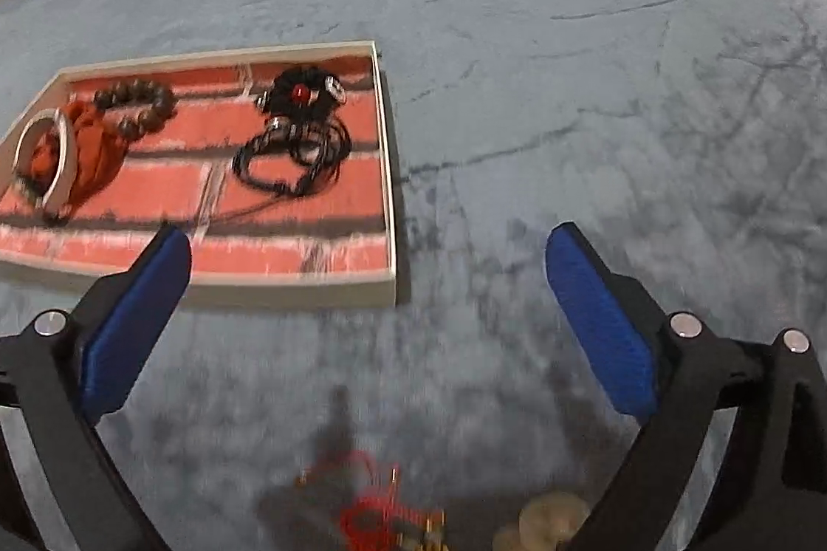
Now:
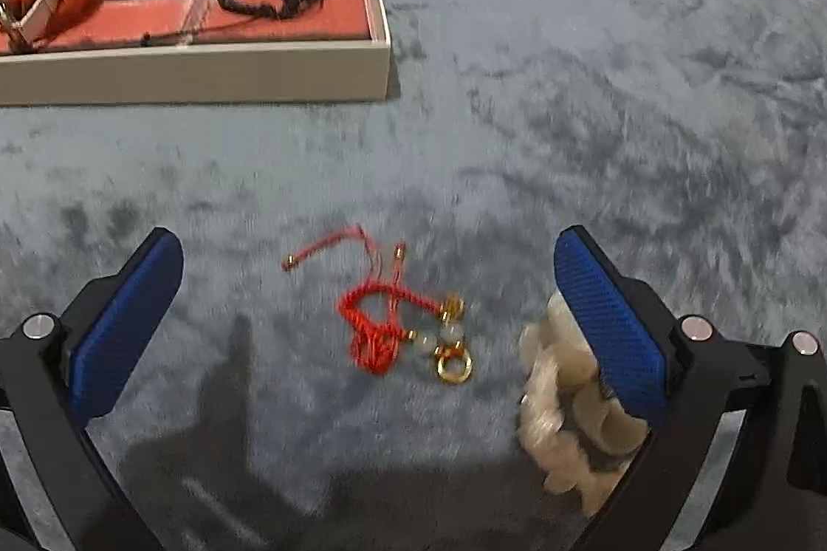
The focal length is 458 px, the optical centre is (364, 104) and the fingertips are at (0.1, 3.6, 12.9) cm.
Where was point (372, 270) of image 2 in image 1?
[372, 486]
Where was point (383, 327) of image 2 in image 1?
[376, 534]
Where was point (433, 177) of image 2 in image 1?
[433, 398]
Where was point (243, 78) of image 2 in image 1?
[256, 298]
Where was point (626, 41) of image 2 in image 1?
[653, 194]
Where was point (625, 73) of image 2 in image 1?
[647, 241]
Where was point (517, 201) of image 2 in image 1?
[510, 422]
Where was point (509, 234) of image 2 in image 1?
[497, 455]
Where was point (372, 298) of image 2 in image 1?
[369, 512]
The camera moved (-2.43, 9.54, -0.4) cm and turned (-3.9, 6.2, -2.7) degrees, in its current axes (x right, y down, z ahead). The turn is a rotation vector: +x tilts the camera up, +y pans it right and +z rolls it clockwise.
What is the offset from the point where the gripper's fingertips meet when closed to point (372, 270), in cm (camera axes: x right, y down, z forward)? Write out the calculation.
In image 1: (372, 486)
Lens distortion: too large to triangulate
Estimated depth ≈ 16.3 cm
Right of the camera ≈ 0.3 cm
Down from the camera ≈ 6.2 cm
Offset = (right, down, depth) − fingertips = (0.3, 6.2, 16.3) − (0.1, 3.6, 12.9) = (0.2, 2.6, 3.4) cm
Would closing now pinch that exact spot? no
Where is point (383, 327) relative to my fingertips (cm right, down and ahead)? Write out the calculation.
In image 1: (376, 534)
Lens distortion: too large to triangulate
Estimated depth ≈ 14.3 cm
Right of the camera ≈ 0.7 cm
Down from the camera ≈ 7.6 cm
Offset = (right, down, depth) − fingertips = (0.7, 7.6, 14.3) − (0.1, 3.6, 12.9) = (0.6, 4.0, 1.4) cm
Would closing now pinch that exact spot? no
